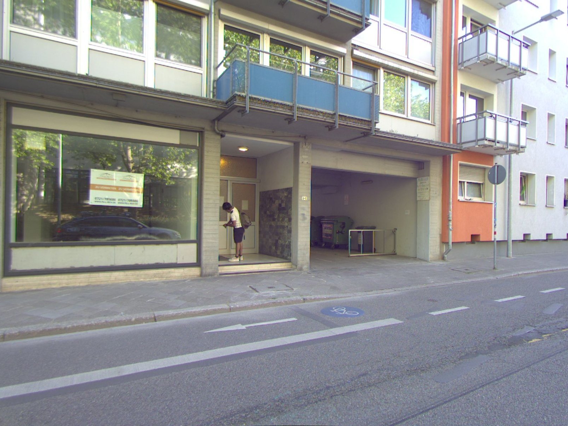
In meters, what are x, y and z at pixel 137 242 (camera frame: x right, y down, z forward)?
(-3.16, 0.62, 7.68)

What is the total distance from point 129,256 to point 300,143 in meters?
4.97

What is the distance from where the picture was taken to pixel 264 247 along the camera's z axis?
11.3 m

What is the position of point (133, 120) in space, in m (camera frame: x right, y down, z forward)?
(-3.23, -1.90, 7.65)

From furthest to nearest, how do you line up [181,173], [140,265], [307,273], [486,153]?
1. [486,153]
2. [181,173]
3. [307,273]
4. [140,265]

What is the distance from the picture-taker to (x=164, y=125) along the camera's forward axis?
7.94m

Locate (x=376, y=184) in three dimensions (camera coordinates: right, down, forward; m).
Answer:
(3.85, -1.15, 14.39)

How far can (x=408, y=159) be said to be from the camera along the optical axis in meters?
12.3

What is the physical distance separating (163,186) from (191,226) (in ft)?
13.7

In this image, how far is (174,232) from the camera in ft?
34.9

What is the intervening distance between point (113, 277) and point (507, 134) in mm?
12903

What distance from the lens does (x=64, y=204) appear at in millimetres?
18931

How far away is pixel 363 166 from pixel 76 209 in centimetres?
1591

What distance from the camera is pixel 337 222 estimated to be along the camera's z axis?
15.2 metres

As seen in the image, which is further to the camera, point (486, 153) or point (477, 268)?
point (486, 153)

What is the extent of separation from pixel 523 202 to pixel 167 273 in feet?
47.7

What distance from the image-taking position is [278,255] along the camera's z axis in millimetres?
10150

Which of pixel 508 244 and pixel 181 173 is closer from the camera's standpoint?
pixel 181 173

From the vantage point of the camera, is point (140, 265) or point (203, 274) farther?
point (203, 274)

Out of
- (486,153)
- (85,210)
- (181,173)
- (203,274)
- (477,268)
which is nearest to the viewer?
(203,274)

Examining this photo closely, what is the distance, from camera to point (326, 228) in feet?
51.2

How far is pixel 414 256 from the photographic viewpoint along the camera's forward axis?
12007mm

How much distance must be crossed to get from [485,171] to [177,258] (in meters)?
9.65
